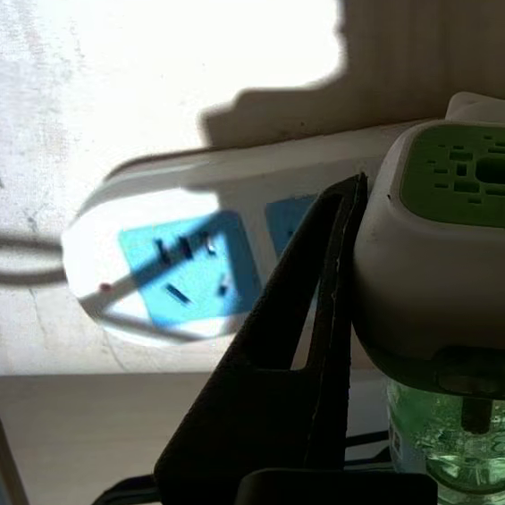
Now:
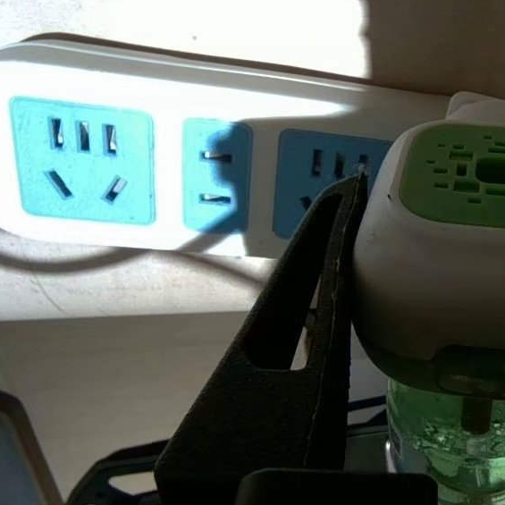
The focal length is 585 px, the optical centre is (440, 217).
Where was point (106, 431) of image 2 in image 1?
[82, 442]
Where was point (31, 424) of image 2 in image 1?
[5, 432]
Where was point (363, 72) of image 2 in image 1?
hidden
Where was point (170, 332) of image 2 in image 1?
hidden
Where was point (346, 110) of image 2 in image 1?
hidden
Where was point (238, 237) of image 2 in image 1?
hidden
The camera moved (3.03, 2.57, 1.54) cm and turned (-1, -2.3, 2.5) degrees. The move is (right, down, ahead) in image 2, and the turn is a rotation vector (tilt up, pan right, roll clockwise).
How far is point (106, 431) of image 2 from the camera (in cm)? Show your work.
Same point in image 1: (82, 442)
Lens distortion: too large to triangulate
Depth by eye ≈ 121.7 cm
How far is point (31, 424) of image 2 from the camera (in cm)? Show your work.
Same point in image 1: (5, 432)
Lens distortion: too large to triangulate
Depth by eye ≈ 117.9 cm
